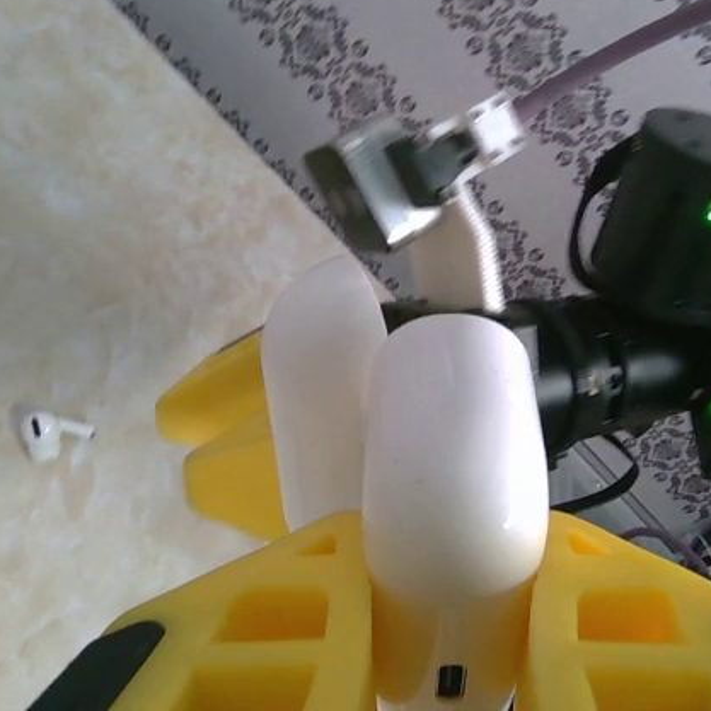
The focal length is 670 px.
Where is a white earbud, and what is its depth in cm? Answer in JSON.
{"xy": [40, 428], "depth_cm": 29.3}
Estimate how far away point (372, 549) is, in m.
0.07
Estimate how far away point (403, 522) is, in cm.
6.8
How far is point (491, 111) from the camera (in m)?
0.21
